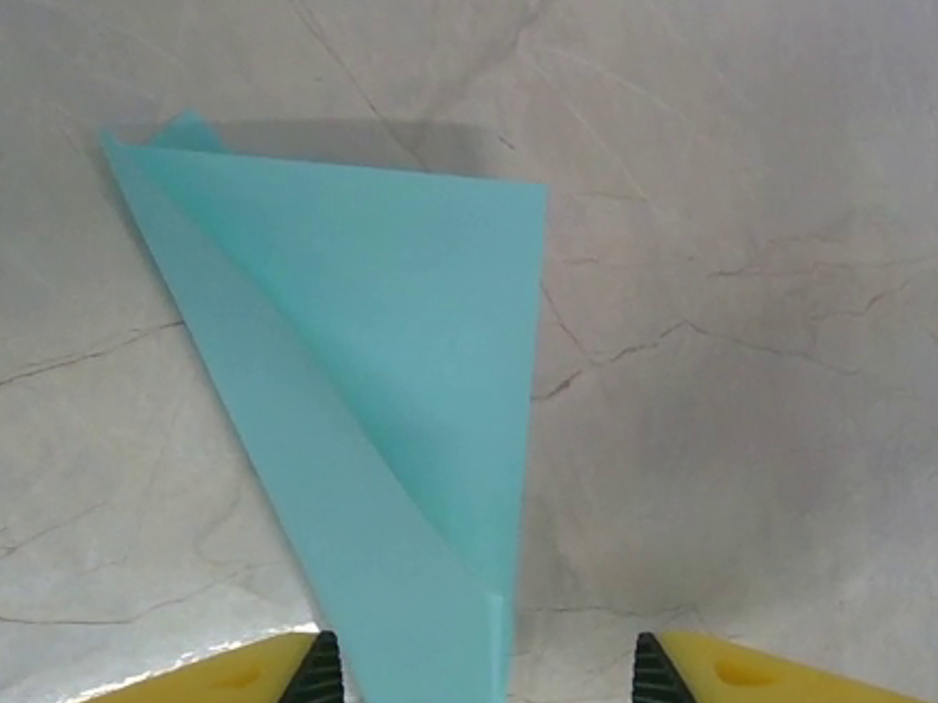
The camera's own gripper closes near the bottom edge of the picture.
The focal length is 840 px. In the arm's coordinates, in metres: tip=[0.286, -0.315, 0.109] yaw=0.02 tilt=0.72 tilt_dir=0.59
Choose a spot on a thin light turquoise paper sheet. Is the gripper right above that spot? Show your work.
Thin light turquoise paper sheet: pixel (360, 302)
Spot straight below the gripper: (212, 505)
Offset right in the picture ≈ 0.033 m
Offset up in the picture ≈ 0.038 m
Picture right, in the arm's axes = (cos(yaw), sin(yaw)) = (cos(0.02), sin(0.02)) = (1.000, 0.020)
Picture up, in the arm's axes = (-sin(yaw), cos(yaw)) = (-0.020, 1.000)
Move = offset right × picture right + offset up × picture up = 0.033 × (1.000, 0.020) + 0.038 × (-0.020, 1.000) = (0.032, 0.039) m
New position = tip + move = (0.286, -0.315) + (0.032, 0.039) = (0.318, -0.276) m
Distance to move = √(0.032² + 0.039²) = 0.050 m
Lined up (within 0.02 m)? 0.050 ≥ 0.02, so no
